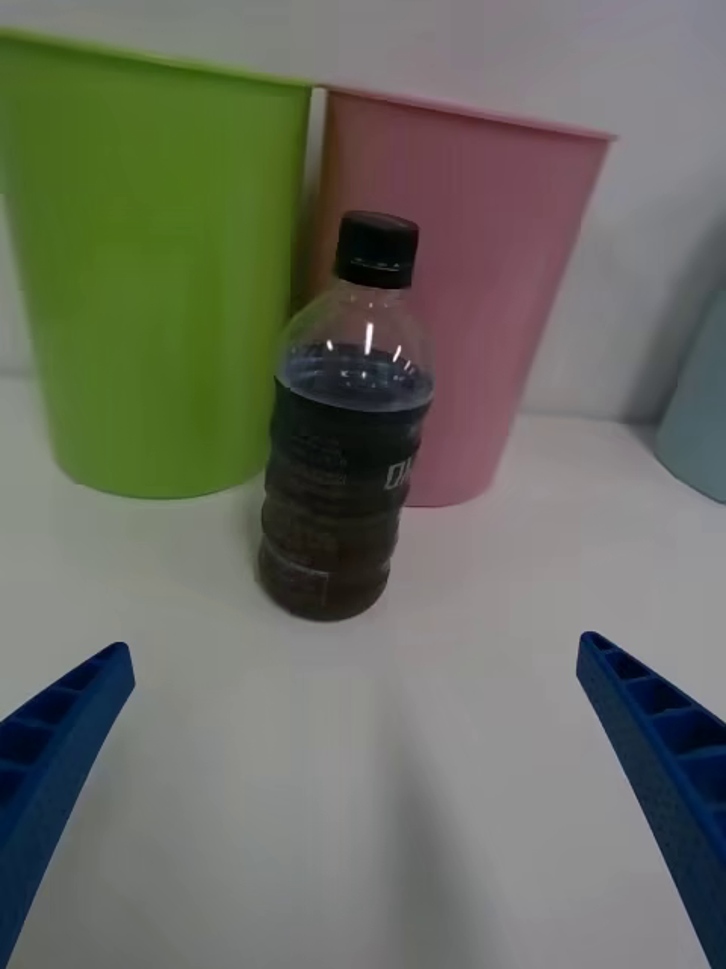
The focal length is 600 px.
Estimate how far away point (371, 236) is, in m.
0.219
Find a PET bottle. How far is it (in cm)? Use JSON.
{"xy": [342, 441], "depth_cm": 24.0}
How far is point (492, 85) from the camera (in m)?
0.395
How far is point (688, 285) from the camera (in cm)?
48.5
